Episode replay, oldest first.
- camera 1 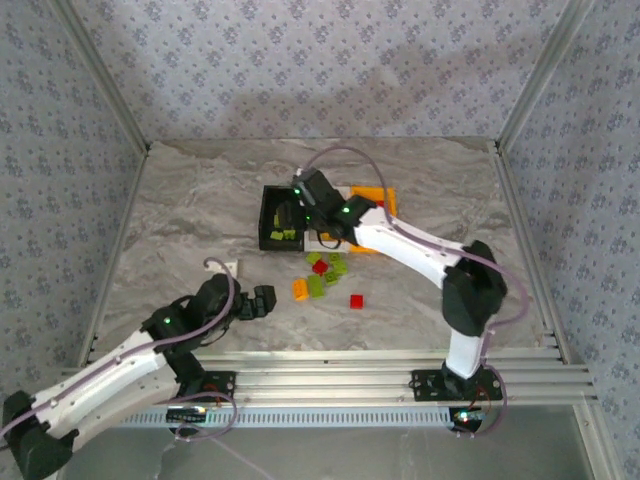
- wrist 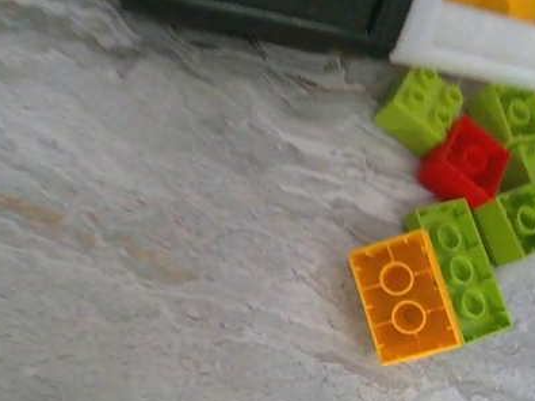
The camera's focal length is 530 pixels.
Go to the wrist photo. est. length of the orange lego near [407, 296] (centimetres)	5
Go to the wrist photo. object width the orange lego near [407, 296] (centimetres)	3
